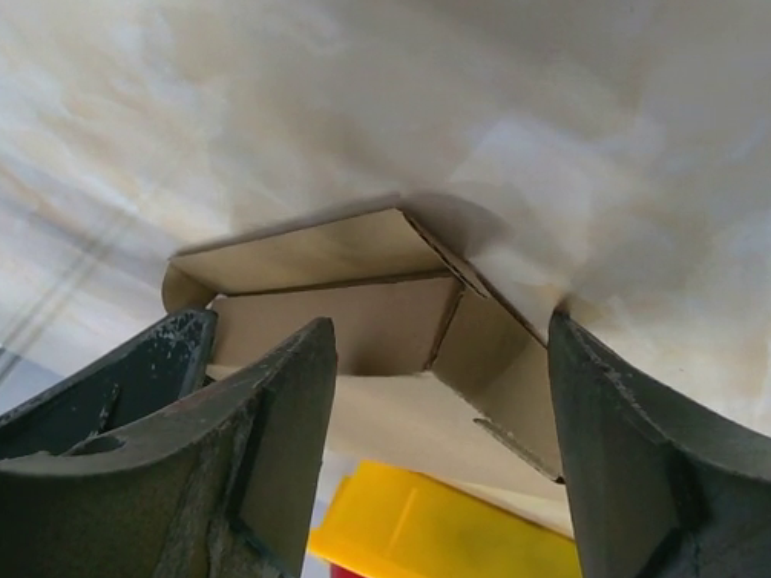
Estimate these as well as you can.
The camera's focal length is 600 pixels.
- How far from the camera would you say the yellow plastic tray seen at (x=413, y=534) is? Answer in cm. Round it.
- 34 cm.
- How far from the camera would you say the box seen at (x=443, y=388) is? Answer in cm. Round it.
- 14 cm.
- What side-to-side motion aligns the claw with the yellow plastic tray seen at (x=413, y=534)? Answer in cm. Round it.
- Left 2 cm.
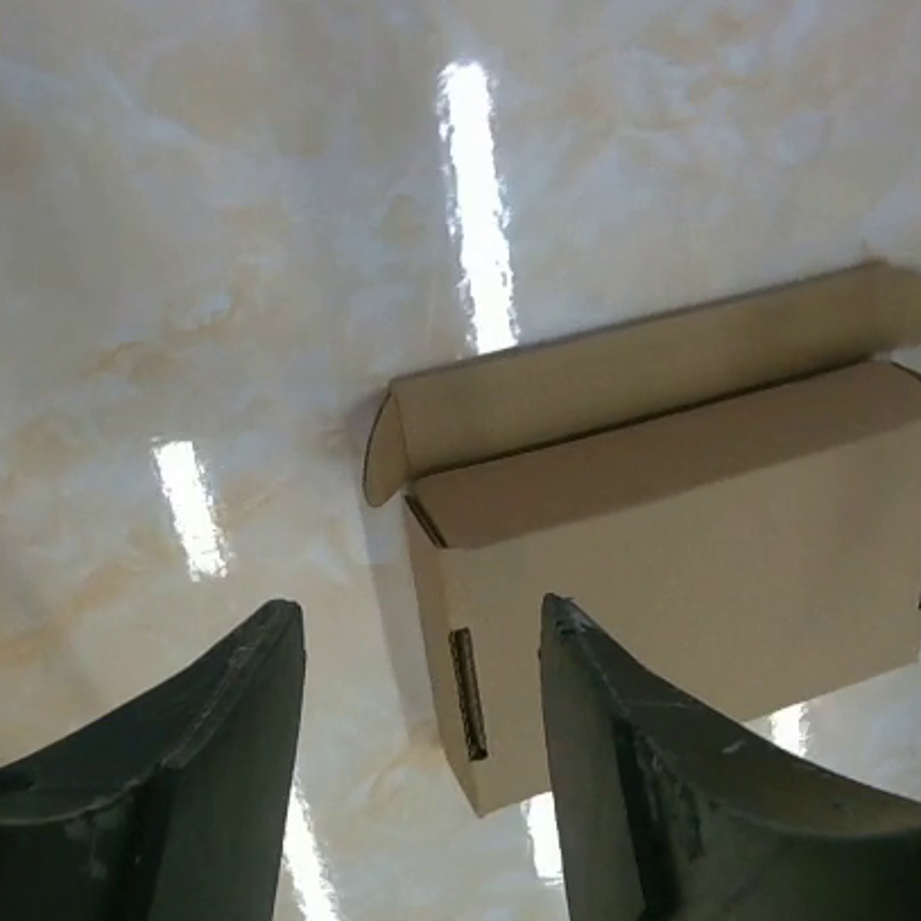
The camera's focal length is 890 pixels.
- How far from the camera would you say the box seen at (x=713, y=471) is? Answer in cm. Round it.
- 19 cm.
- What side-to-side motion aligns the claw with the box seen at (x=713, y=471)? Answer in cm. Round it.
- Right 6 cm.
